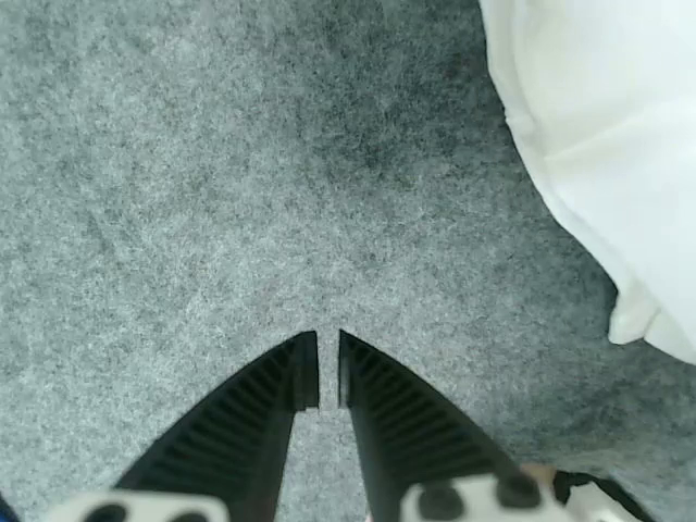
[INFO] point-to-point distance the point at (469, 128)–the point at (244, 434) (millimeters): 109
[INFO] the point at (44, 59) or the point at (244, 434) in front: point at (244, 434)
[INFO] camera depth of the point at (172, 206) (millimeters): 161
